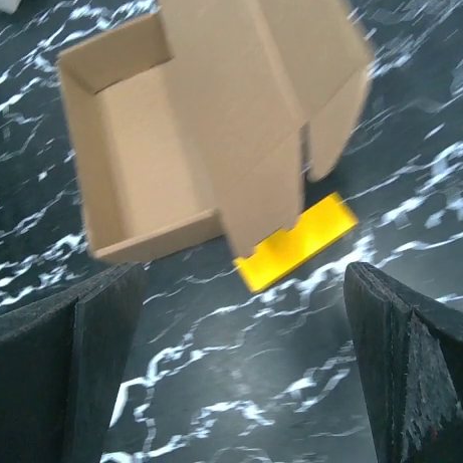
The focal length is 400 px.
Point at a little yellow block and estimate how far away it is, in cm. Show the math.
Position in the image: (329, 219)
Opposite edges: (243, 278), (347, 207)
Size in the image = √((347 − 243)² + (278 − 207)²) = 126 px
Actual size ≈ 9.1 cm
Distance from the camera = focal length × actual size / size in the image = 400 × 9.1 / 126 = 28.9 cm
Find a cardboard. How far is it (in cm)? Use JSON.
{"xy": [194, 101], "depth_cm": 28.6}
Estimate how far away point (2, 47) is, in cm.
41.2
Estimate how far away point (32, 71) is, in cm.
39.5
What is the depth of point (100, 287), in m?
0.116
